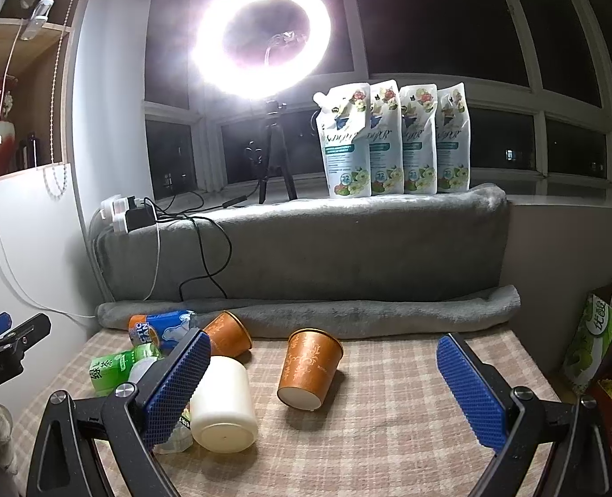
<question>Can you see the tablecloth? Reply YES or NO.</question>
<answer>YES</answer>
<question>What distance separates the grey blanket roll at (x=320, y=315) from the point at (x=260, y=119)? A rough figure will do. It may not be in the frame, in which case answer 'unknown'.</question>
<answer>1.04 m</answer>
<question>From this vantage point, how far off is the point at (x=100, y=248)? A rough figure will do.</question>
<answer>0.50 m</answer>
